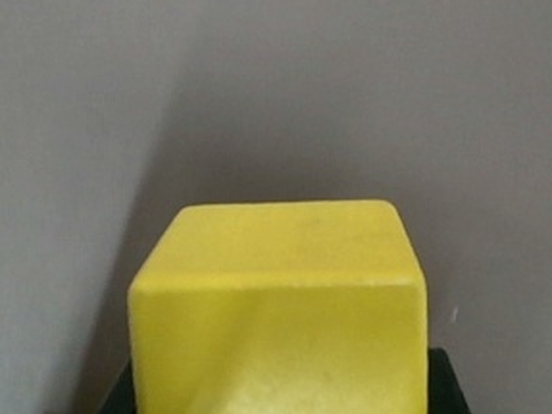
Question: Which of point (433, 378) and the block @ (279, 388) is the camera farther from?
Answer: point (433, 378)

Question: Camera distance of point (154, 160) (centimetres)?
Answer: approx. 38.2 centimetres

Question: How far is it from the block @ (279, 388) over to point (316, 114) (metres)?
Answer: approx. 0.271 metres

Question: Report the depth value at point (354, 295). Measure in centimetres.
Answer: approx. 11.9 centimetres

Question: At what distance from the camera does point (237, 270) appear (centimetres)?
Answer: approx. 12.4 centimetres

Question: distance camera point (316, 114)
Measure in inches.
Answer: approx. 15.0 inches

